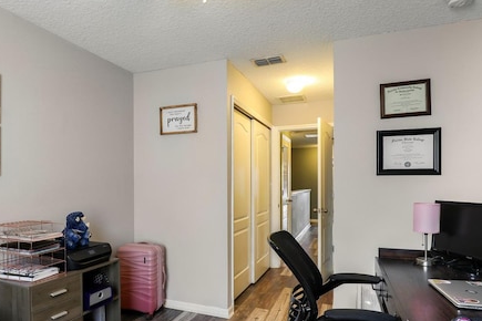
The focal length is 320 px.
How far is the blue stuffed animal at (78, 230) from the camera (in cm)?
241.0
